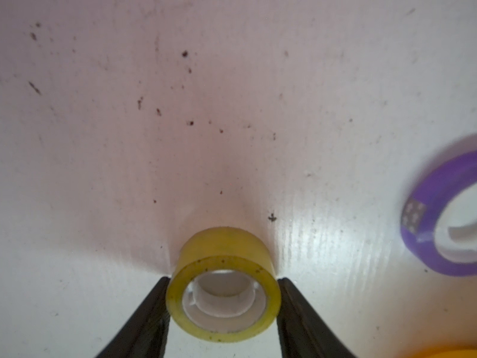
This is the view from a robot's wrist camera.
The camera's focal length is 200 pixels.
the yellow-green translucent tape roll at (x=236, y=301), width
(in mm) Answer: 46 millimeters.
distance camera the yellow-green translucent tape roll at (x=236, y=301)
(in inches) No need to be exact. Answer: 4 inches.
